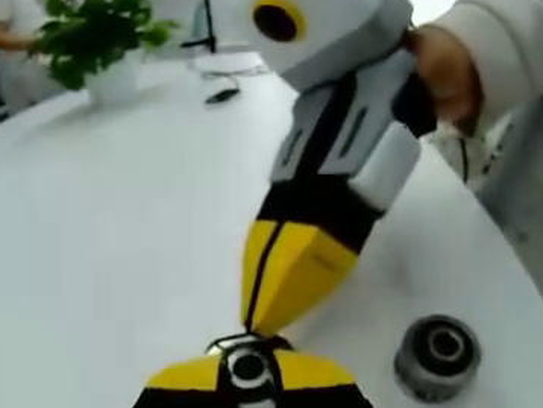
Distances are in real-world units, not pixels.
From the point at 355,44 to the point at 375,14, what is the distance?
0.019 metres

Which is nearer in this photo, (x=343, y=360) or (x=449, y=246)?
(x=343, y=360)

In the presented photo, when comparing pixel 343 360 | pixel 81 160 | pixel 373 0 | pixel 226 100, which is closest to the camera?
pixel 373 0

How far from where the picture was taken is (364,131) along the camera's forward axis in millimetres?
121

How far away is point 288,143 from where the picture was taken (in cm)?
17.2

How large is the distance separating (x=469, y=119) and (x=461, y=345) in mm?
136

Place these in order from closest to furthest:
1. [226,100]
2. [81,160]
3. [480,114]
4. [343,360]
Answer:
[343,360]
[480,114]
[81,160]
[226,100]

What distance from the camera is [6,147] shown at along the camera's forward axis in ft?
1.629

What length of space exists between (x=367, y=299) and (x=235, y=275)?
81 millimetres

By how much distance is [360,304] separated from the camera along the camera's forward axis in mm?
171

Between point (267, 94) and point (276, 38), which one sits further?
point (267, 94)

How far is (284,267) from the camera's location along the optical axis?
0.385 ft

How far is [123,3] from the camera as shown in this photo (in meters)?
0.567

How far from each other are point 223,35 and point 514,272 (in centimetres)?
532.6

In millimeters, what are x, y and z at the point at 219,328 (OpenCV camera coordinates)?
(-27, 66, 160)

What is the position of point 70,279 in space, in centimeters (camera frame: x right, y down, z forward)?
(-13.8, 5.3, 18.8)

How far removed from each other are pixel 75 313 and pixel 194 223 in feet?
0.376

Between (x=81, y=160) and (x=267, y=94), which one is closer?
(x=81, y=160)

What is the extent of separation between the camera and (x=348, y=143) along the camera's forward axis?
0.413ft

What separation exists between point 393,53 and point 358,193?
72 mm

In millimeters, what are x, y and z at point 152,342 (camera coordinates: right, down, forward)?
(-62, 73, 150)

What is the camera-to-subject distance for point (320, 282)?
11.9 cm

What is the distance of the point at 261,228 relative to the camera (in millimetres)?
147
